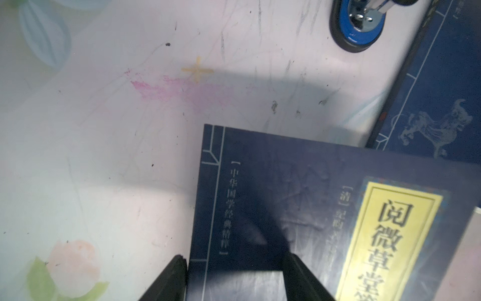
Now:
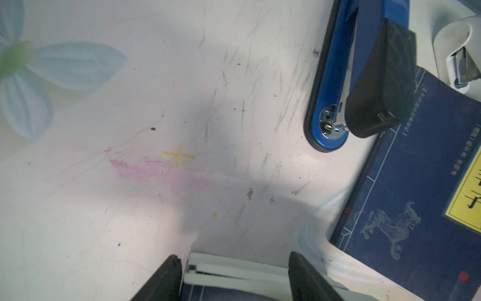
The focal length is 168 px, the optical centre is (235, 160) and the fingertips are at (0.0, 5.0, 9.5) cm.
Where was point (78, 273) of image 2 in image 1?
[121, 192]
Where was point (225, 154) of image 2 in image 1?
[245, 65]
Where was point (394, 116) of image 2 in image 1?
out of view
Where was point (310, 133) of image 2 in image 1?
[339, 30]
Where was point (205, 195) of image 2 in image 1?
[228, 111]
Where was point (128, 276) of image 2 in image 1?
[165, 193]
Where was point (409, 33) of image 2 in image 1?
out of view
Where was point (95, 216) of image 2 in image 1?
[126, 139]
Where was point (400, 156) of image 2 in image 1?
[448, 47]
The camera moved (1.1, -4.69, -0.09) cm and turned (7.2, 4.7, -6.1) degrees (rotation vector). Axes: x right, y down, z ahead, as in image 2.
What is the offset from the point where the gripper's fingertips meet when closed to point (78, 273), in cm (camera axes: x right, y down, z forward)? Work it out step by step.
Same point in image 1: (121, 192)
Lens distortion: small
With the camera's turn undone = (121, 192) rotated by (-7.2, -4.7, 6.1) degrees = (92, 203)
Parallax in y = 203 - 273 = -70 px
Pixels from centre = 203 - 160 = 43 px
Depth = (focal length × move down - pixels from centre × move ahead) / parallax = (168 × (-4.69) - 43 × (-0.09)) / (-70) = (-787.92 - (-3.87)) / (-70) = -784.05 / (-70) = 11.2 cm
Right of the camera ≈ -10.5 cm
Down from the camera ≈ 7.0 cm
Offset = (right, down, depth) - fingertips = (-10.5, 7.0, 11.2) - (0.0, 5.0, 9.5) = (-10.5, 2.0, 1.7) cm
Would the fingertips close on that exact spot? no
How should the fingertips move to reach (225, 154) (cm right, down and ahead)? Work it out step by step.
Same point in image 1: (245, 65)
Lens distortion: small, but non-square pixels can throw off triangulation
Depth by eye ≈ 14.0 cm
Right of the camera = (x - centre x) × depth / focal length = (225 - 235) × 14.0 / 168 = -0.8 cm
Down from the camera = (y - centre y) × depth / focal length = (154 - 160) × 14.0 / 168 = -0.5 cm
Offset = (right, down, depth) - fingertips = (-0.8, -0.5, 14.0) - (0.0, 5.0, 9.5) = (-0.8, -5.5, 4.5) cm
Would the fingertips close on that exact spot? no
